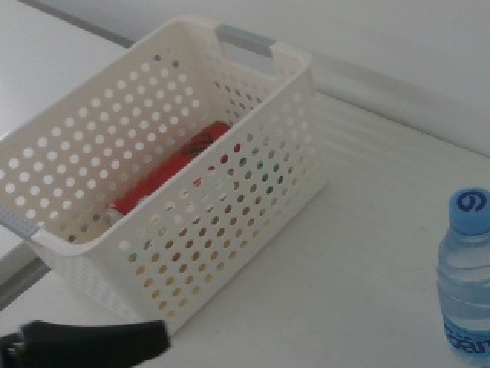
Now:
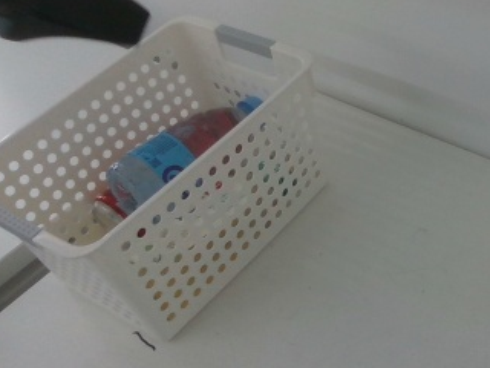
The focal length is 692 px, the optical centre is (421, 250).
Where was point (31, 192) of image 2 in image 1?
[31, 189]
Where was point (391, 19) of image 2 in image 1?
[391, 17]
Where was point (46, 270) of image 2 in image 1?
[47, 269]
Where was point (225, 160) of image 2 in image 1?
[224, 159]
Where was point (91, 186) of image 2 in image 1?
[91, 184]
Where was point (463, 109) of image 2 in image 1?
[463, 108]
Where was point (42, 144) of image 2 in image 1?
[42, 142]
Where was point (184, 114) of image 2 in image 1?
[185, 113]
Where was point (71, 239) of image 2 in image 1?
[70, 238]
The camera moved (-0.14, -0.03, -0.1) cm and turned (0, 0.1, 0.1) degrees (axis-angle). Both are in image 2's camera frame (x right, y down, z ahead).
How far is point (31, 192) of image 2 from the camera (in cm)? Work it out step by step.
In image 1: (31, 189)
Lens distortion: small
With the camera's turn undone = (31, 189) rotated by (0, -0.1, -0.1) degrees = (29, 190)
Parallax in x = 29 - 31 = -2 px, too small to triangulate
Estimated depth ≈ 62.3 cm
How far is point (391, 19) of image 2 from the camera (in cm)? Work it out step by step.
In image 1: (391, 17)
Lens distortion: small
With the camera's turn undone = (391, 17) rotated by (0, -0.1, -0.1) degrees = (389, 17)
Parallax in x = 389 - 391 = -2 px, too small to triangulate
Estimated depth ≈ 66.7 cm
